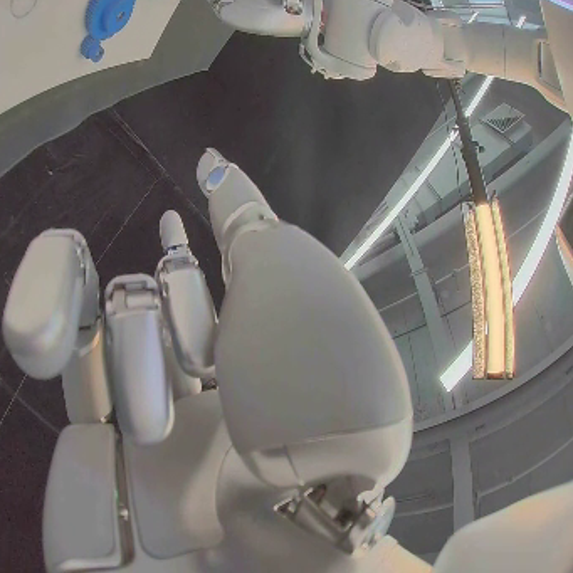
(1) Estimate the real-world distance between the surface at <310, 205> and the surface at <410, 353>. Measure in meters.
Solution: 2.17m.
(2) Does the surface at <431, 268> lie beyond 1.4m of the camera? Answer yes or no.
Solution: Yes.
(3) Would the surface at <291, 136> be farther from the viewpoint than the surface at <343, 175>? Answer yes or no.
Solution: No.
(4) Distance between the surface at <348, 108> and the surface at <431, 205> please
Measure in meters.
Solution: 2.45m.
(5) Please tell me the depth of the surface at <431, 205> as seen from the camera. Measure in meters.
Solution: 2.78m.
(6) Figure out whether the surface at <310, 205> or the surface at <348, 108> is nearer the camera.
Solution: The surface at <348, 108>.
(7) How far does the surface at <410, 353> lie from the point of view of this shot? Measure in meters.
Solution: 2.58m.
